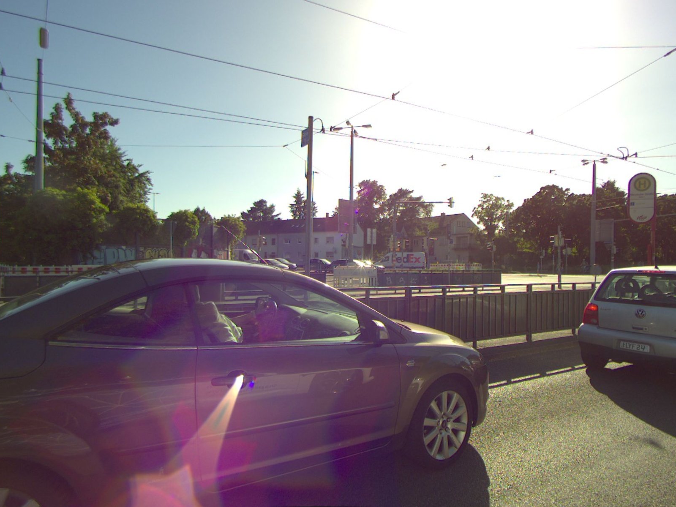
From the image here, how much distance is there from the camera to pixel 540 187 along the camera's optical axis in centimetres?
7021

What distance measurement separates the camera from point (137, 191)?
160 ft

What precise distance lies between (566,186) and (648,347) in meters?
85.1

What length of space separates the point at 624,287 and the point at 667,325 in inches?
27.4

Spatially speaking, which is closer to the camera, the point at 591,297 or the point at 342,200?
the point at 591,297

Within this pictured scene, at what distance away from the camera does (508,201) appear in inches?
2937

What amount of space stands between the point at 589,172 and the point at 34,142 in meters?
53.6

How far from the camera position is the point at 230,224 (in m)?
30.1

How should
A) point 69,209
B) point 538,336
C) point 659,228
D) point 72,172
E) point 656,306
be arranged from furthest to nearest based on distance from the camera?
point 659,228 > point 72,172 > point 69,209 > point 538,336 > point 656,306

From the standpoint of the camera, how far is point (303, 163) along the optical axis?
16.8 ft

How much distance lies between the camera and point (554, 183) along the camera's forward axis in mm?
69406

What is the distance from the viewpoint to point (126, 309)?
10.2 ft

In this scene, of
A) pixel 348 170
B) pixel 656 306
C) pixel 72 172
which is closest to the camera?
pixel 656 306

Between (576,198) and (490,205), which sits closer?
(576,198)

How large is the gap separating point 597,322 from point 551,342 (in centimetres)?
167

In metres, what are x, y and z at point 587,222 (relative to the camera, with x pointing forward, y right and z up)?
(61.75, 36.03, 4.29)

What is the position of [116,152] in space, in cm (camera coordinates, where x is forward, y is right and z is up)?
(4453, -2412, 1056)

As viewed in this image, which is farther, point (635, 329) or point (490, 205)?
point (490, 205)

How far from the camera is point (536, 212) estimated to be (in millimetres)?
74945

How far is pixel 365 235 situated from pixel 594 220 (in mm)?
36180

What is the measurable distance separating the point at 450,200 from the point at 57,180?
29929 millimetres

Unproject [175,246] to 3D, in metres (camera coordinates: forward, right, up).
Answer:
(24.29, -9.62, 0.43)

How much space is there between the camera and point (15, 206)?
21377mm
